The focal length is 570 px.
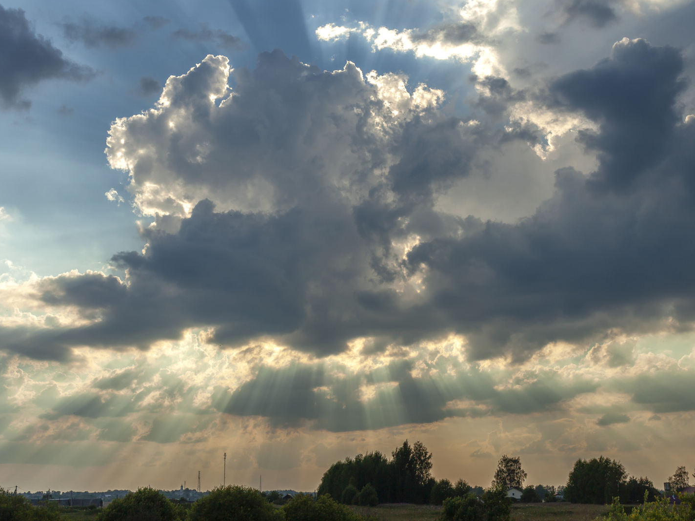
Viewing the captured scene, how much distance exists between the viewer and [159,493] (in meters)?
32.7

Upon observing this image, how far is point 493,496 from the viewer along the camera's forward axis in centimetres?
3708

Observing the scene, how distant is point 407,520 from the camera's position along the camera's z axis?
53490 millimetres

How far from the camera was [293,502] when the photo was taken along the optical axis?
31.3 m

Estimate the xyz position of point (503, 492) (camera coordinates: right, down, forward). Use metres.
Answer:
(10.36, 15.57, 37.77)

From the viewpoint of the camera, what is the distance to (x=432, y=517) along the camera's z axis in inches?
2244

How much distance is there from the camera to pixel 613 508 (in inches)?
471

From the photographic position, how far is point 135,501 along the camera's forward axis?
104ft

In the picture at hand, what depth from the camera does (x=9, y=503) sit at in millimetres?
34498

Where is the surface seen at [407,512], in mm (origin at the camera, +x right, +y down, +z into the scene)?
(7594, 32463, 72448)

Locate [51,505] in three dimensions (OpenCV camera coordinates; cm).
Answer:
(-1975, 1644, 3763)

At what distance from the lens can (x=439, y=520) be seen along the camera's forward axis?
37.5 m
